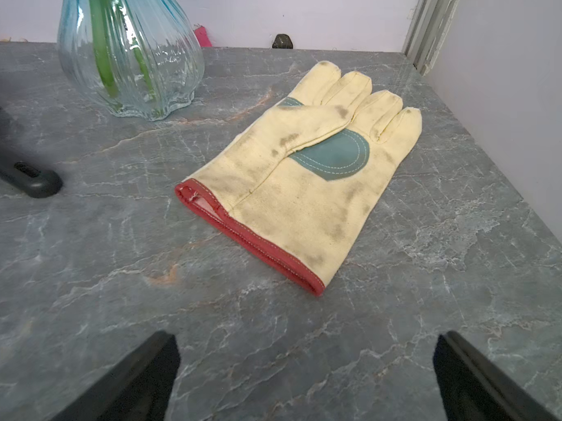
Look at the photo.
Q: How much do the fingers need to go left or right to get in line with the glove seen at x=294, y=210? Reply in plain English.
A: 0.7cm left to line up with the glove seen at x=294, y=210.
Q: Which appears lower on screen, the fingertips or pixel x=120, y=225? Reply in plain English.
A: In the image, the fingertips appear lower than pixel x=120, y=225.
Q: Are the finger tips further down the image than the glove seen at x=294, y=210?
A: Yes.
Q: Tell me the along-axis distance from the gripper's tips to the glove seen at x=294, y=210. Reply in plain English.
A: 10.9cm more.
